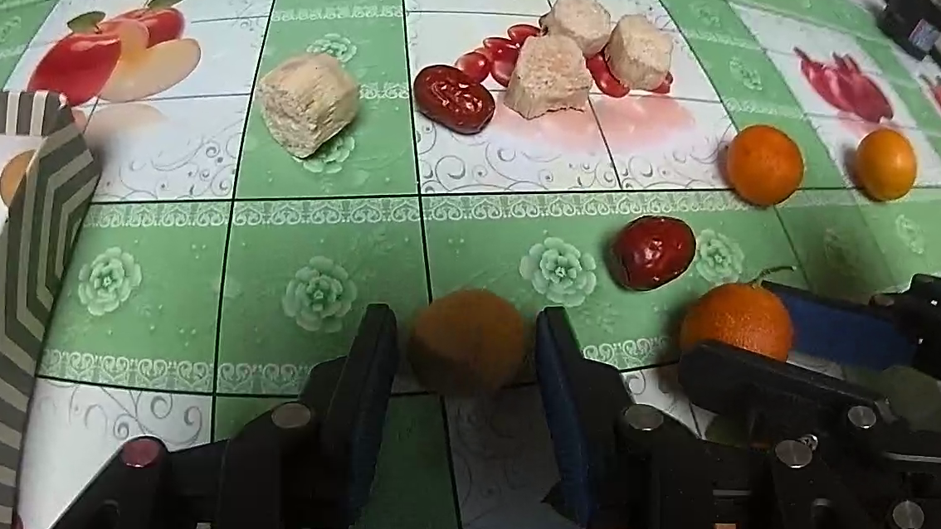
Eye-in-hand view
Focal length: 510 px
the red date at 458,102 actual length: 3 cm
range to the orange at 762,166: 16 cm
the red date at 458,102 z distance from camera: 16 cm
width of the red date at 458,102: 2 cm
